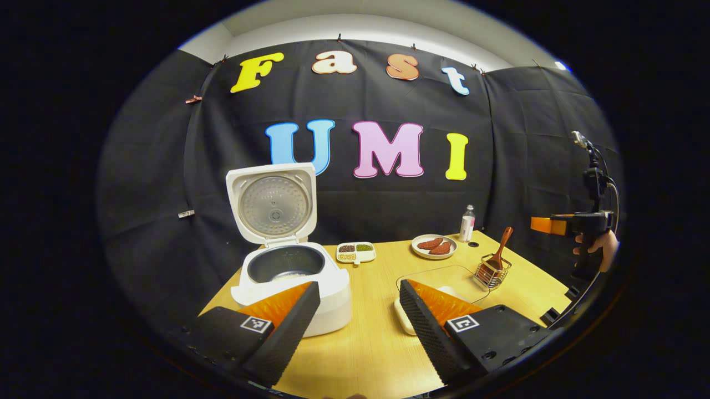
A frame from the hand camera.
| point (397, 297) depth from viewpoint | 0.418 meters |
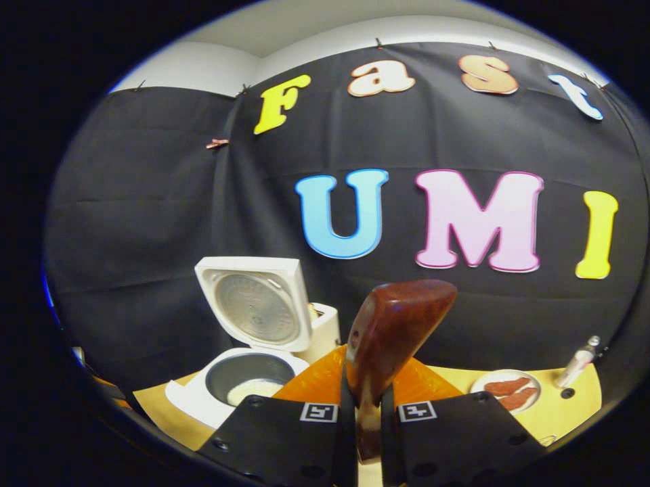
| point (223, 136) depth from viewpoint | 0.942 meters |
